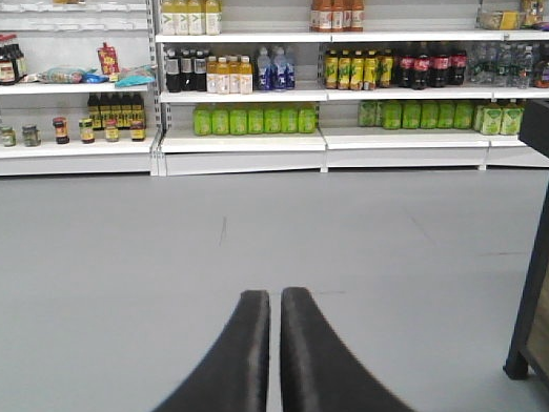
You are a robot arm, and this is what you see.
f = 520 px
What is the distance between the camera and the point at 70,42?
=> Roughly 2.87 m
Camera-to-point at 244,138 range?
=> Roughly 2.91 m
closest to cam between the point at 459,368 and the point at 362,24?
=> The point at 459,368
